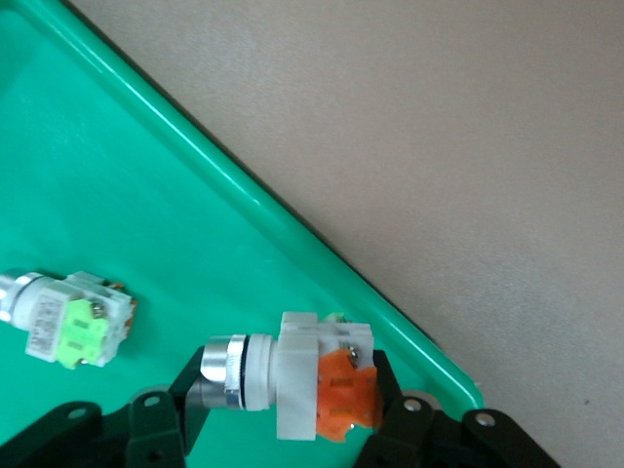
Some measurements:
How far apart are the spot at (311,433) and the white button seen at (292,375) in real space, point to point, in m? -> About 0.022 m
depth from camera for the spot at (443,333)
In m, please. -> About 0.205 m
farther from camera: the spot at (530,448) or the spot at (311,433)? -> The spot at (311,433)
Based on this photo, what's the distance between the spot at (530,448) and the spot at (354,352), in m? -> About 0.054 m
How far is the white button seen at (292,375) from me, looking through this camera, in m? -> About 0.123 m
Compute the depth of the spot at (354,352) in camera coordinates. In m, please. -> About 0.126 m
